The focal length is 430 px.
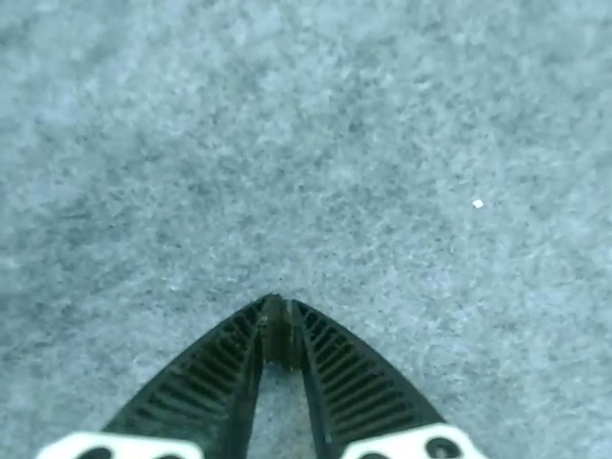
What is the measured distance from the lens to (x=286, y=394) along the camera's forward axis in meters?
0.124

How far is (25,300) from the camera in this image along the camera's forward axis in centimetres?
12.0

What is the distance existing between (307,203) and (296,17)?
0.045 metres

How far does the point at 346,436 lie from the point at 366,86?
79 mm

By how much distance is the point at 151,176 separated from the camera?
0.371ft

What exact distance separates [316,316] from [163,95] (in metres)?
0.068

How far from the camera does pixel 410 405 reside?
85 millimetres

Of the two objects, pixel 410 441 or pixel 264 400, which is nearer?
pixel 410 441

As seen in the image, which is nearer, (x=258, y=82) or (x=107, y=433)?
(x=107, y=433)

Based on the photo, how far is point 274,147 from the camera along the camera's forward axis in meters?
0.111

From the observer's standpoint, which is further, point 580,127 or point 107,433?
point 580,127

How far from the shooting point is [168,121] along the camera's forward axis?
4.34 inches

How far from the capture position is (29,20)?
108 mm

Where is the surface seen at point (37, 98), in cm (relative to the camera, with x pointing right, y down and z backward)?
(-7.1, -3.3, -11.0)

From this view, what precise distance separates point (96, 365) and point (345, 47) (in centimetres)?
11.2

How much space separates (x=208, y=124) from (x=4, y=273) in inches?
2.74

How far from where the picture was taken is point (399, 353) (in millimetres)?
123

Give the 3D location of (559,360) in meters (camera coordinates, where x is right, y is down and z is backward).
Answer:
(0.069, 0.037, -0.123)

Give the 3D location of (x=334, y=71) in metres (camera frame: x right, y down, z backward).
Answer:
(0.004, -0.039, -0.107)

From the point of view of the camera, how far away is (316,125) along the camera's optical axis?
0.109 meters
